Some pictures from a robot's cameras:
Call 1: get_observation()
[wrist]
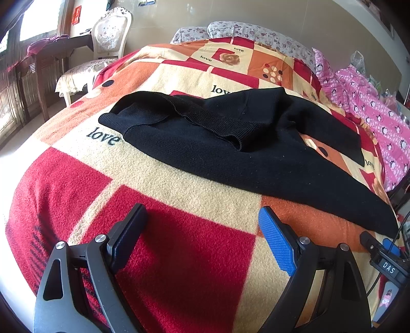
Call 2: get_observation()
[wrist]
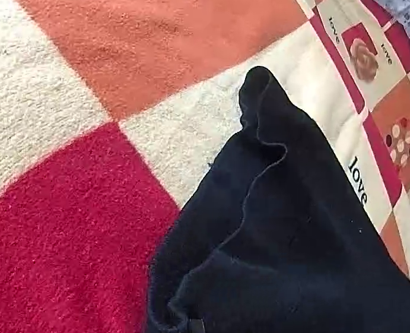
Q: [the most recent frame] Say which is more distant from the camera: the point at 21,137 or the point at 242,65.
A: the point at 242,65
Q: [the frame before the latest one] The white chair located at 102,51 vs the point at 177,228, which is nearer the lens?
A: the point at 177,228
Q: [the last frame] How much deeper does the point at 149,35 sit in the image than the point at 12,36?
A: about 71 millimeters
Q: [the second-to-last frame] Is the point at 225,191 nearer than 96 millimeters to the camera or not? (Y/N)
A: N
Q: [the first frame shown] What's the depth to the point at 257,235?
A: about 119 millimeters
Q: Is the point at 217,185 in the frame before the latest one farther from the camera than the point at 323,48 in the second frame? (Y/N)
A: N
